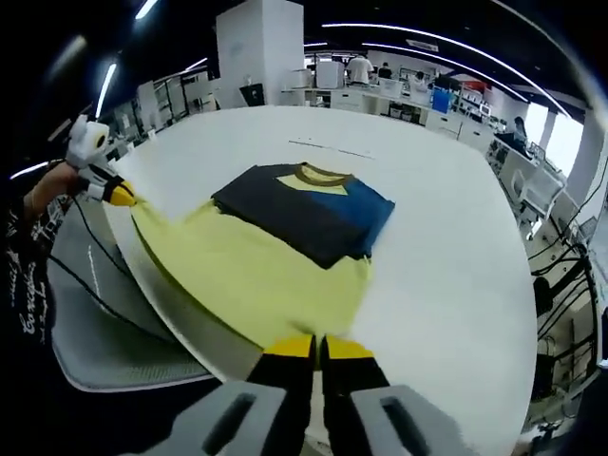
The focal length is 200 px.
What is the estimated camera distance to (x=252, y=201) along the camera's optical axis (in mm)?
357

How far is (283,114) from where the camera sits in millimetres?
887

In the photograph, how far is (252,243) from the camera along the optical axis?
29.7 cm

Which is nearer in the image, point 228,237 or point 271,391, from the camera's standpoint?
point 271,391

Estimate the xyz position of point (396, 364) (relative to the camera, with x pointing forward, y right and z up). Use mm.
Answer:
(179, 92, -137)

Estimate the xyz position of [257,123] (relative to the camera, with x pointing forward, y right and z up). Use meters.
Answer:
(0.784, -0.260, 0.548)

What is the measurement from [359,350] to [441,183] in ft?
1.64

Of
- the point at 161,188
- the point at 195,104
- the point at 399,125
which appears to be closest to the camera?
the point at 161,188

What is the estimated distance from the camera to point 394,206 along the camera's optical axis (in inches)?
13.81

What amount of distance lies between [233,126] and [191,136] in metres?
0.26

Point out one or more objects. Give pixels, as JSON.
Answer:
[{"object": "perforated grey chair", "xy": [105, 323]}]

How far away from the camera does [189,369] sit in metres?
0.16

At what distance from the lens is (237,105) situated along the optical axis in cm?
211.5

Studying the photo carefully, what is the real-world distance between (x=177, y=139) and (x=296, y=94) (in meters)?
1.96

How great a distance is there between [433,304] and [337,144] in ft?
1.69

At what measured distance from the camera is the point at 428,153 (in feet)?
1.83

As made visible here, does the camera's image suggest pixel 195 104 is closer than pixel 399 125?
No

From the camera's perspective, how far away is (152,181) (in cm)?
48.8
